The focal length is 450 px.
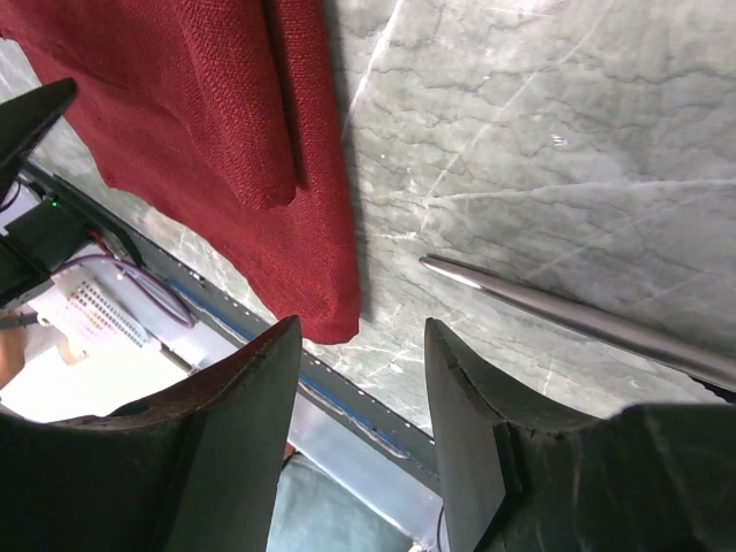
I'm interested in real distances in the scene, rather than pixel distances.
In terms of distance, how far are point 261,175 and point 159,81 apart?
75mm

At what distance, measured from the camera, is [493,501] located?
6.2 cm

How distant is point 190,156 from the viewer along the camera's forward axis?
222 millimetres

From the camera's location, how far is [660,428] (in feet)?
0.107

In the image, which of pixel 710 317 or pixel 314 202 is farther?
pixel 314 202

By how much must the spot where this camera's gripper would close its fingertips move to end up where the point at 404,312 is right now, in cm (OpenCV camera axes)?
(1.8, -0.1, 5.8)

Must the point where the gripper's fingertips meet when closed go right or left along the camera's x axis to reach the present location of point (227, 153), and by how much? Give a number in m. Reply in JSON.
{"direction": "left", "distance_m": 0.044}

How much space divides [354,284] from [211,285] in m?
0.233

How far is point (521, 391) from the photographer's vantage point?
8.7cm

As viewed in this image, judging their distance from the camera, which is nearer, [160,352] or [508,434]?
[508,434]

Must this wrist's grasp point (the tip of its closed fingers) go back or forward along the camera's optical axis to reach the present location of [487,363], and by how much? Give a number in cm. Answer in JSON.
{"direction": "back", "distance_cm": 4.7}

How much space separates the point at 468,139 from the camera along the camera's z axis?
0.119 m

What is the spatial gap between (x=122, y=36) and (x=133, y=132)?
2.91 inches

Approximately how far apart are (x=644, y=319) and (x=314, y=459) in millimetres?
735

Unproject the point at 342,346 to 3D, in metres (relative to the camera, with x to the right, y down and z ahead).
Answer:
(-0.022, 0.047, 0.292)

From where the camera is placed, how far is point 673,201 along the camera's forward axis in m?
0.097

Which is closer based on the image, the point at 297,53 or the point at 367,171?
the point at 297,53

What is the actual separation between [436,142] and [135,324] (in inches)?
40.64

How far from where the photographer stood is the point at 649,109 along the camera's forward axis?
0.088 meters

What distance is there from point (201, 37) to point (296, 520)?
1081 millimetres

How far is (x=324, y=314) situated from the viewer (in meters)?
0.216

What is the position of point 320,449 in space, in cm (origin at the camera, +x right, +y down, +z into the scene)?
(-8.1, 25.2, 64.6)

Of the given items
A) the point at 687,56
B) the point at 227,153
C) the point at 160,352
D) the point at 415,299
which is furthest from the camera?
the point at 160,352

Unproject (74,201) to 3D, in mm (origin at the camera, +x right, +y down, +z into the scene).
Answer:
(-320, -76, 473)

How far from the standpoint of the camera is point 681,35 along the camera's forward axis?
0.077 metres

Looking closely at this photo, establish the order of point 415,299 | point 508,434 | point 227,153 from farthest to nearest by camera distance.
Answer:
point 415,299 → point 227,153 → point 508,434

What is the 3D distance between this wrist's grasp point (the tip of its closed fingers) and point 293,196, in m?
0.052
